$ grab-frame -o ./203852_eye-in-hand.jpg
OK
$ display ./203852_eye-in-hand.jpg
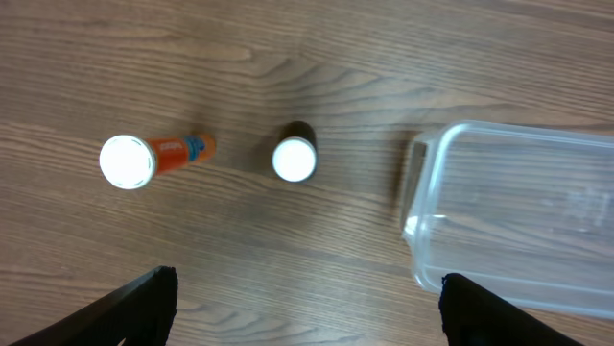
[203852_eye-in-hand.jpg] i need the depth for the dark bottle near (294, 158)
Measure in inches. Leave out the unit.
8
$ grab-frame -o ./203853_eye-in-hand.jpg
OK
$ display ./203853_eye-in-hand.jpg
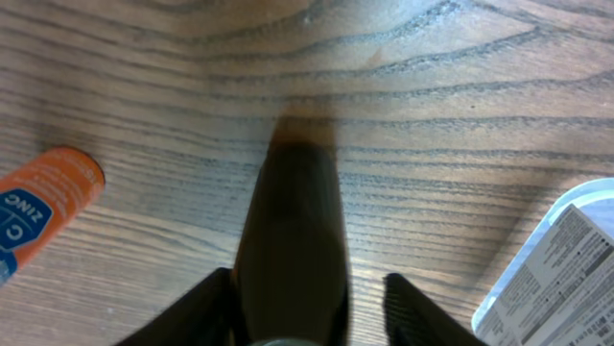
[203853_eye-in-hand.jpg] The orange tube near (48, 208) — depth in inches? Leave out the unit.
4
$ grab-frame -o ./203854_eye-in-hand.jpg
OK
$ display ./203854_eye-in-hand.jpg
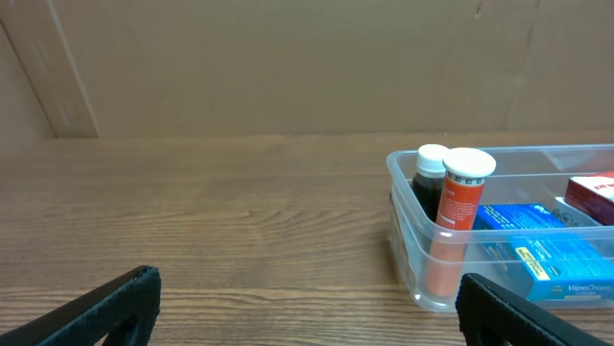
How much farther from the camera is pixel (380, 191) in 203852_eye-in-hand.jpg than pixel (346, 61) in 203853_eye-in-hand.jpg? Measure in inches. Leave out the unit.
8
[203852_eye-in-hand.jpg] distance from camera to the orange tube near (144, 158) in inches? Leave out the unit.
8
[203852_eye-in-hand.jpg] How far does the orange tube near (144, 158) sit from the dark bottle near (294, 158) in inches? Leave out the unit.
4
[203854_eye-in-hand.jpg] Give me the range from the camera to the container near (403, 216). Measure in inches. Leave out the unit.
11
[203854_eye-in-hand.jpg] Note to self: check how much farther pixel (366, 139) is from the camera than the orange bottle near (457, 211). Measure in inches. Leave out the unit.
14
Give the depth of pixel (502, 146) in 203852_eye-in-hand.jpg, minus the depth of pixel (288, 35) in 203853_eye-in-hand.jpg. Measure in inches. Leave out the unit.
8
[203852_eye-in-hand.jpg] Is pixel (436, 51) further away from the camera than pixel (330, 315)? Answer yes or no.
No.
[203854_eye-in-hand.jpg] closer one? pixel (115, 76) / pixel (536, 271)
pixel (536, 271)
